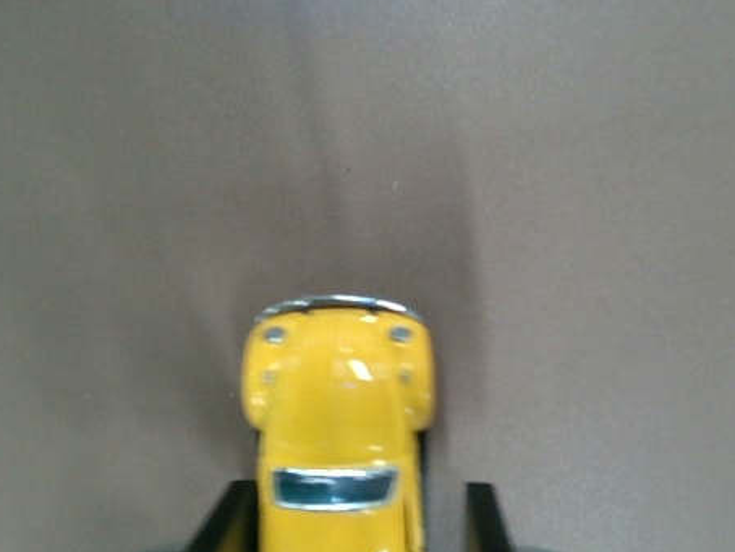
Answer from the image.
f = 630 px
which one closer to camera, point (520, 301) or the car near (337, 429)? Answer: car near (337, 429)
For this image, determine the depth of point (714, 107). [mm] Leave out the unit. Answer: 156
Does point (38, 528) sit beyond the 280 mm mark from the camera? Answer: No
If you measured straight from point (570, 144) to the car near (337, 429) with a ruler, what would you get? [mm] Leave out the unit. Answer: 92
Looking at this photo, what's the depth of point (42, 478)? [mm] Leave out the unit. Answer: 170
